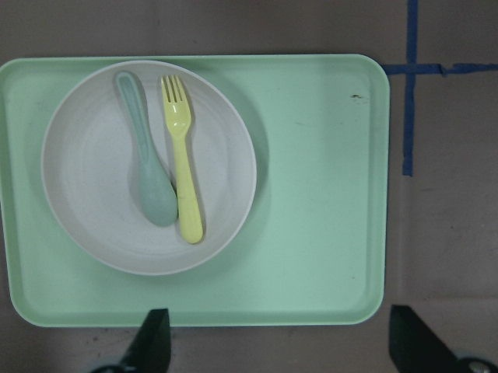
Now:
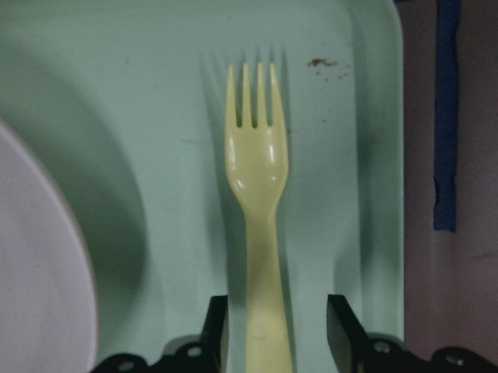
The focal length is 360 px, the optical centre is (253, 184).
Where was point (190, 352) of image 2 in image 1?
on the gripper
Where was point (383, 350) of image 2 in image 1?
on the gripper
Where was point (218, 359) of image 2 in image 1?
on the gripper
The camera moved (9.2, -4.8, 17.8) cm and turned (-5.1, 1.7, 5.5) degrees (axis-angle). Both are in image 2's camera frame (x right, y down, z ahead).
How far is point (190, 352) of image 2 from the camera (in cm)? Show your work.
Same point in image 1: it moves with the camera, so can't triangulate
Estimated depth ~ 10.9 cm
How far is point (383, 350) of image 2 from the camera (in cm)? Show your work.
Same point in image 1: it moves with the camera, so can't triangulate
Estimated depth ~ 10.9 cm
